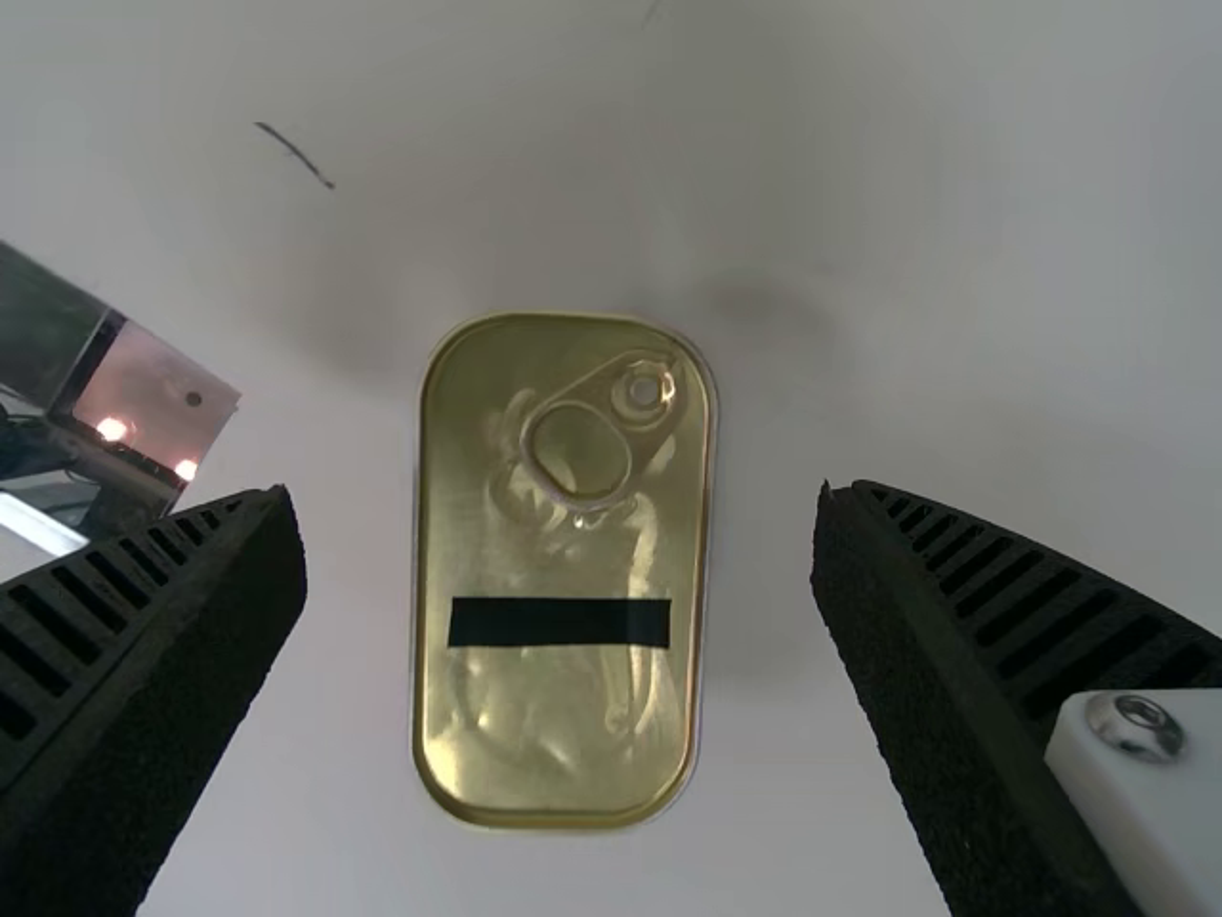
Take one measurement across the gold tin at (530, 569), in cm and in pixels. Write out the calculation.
Real size ≈ 7.2 cm
Endpoints: (416, 566), (703, 576)
Size in the image = sqrt((703 - 416)^2 + (576 - 566)^2) = 287 px
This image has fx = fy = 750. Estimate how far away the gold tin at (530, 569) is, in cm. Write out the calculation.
Depth = focal length * real size / size in the image = 750 * 7.2 / 287 = 18.8 cm
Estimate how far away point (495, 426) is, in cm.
18.3
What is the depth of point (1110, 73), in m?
0.191
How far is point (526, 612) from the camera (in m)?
0.187
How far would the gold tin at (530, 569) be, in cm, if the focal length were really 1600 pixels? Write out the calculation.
Depth = focal length * real size / size in the image = 1600 * 7.2 / 287 = 40.1 cm
